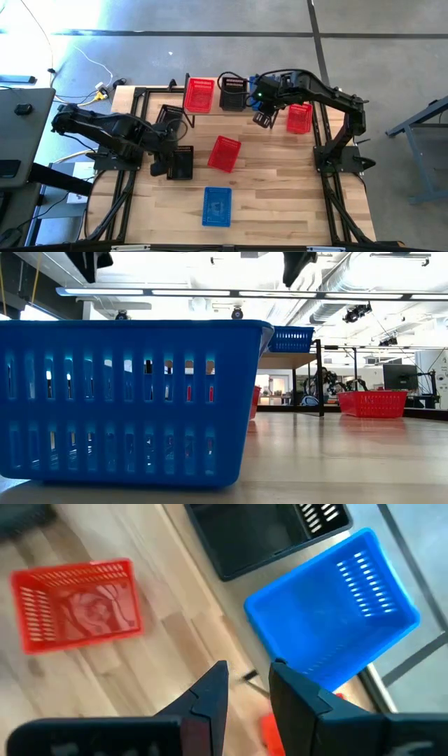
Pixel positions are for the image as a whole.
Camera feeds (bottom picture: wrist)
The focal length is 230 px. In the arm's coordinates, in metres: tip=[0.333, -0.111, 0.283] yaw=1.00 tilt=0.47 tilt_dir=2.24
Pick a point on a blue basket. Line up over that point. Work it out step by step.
Blue basket: at (334, 633)
Going straight down, the gripper lands at: (207, 655)
Offset right in the image ≈ 0.148 m
Offset up in the image ≈ 0.029 m
Image right, in the arm's axes = (cos(yaw), sin(yaw)) = (cos(1.00), sin(1.00)) = (0.540, 0.841)
Image up, in the arm's axes = (-sin(yaw), cos(yaw)) = (-0.841, 0.540)
Move = offset right * image right + offset up * image up = 0.148 * (0.540, 0.841) + 0.029 * (-0.841, 0.540) = (0.056, 0.140) m
Goal = tip + move = (0.333, -0.111) + (0.056, 0.140) = (0.389, 0.029) m
Length of the move = sqrt(0.056^2 + 0.140^2) = 0.151 m
Lined up before moving (within 0.02 m)? 0.151 >= 0.02, so no
